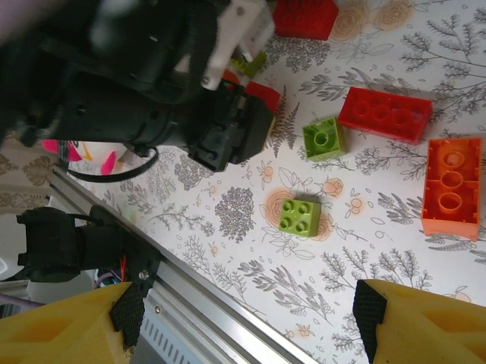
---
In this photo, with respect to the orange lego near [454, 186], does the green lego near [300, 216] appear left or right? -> left
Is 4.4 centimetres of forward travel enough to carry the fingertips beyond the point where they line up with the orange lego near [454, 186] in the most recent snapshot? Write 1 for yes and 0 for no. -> 0
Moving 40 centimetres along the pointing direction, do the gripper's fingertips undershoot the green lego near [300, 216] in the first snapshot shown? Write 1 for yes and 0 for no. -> 0
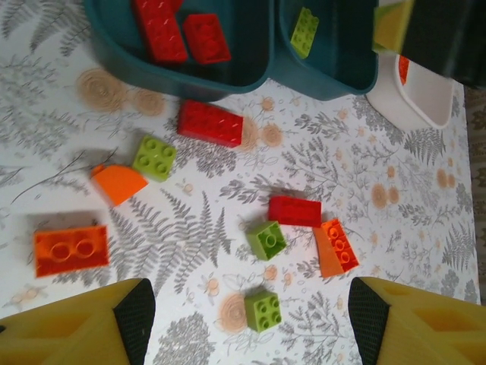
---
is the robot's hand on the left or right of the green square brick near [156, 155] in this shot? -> right
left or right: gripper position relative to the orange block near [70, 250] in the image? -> right
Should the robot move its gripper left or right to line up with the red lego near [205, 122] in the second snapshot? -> left
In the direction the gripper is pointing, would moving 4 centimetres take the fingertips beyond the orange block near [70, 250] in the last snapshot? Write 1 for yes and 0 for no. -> 0
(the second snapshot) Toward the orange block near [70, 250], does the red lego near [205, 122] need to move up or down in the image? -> down
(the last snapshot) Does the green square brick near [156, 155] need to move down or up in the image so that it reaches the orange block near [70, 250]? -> down
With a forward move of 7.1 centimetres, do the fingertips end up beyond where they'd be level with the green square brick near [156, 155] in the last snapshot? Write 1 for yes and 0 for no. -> 0
